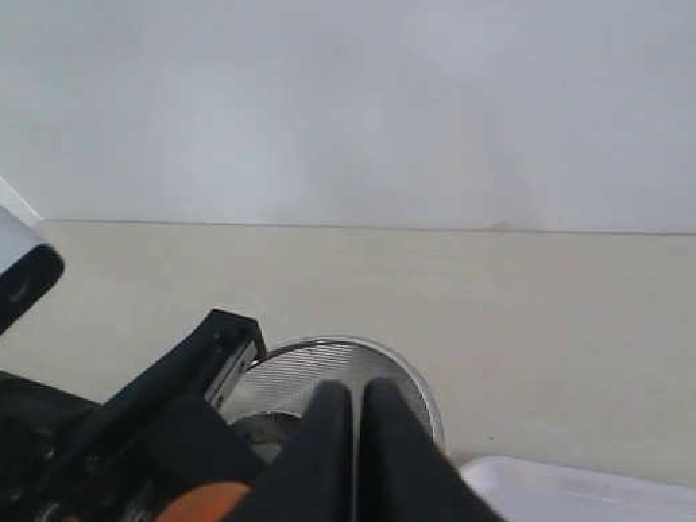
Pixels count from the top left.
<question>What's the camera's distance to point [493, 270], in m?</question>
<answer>0.57 m or so.</answer>
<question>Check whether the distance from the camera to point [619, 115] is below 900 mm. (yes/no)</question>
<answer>Yes.</answer>
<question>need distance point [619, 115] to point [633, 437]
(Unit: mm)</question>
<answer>Roughly 214 mm in a straight line.</answer>
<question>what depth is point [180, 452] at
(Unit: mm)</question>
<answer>Point [180, 452] sits about 196 mm away.</answer>
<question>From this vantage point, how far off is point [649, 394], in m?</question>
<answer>0.43 m from the camera.</answer>
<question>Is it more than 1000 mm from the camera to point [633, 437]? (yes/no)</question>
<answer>No.</answer>
